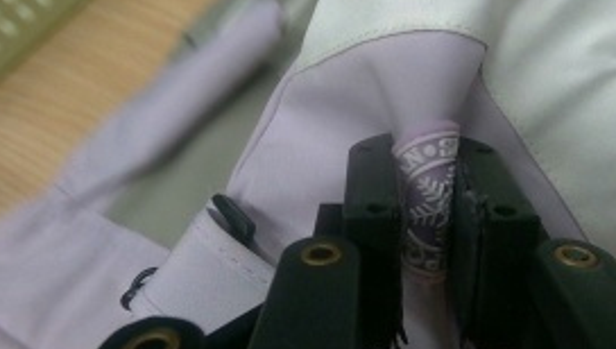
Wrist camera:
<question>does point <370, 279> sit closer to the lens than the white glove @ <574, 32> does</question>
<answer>Yes.</answer>
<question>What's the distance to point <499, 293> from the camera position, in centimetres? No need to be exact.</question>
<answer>About 7 centimetres.</answer>
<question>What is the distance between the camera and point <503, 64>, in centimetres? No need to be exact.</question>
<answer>About 11 centimetres.</answer>
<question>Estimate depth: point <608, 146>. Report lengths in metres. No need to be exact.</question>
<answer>About 0.11 metres.</answer>
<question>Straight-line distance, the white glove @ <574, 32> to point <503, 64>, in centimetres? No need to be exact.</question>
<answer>About 2 centimetres.</answer>
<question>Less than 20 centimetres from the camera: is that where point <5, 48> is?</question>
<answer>No.</answer>
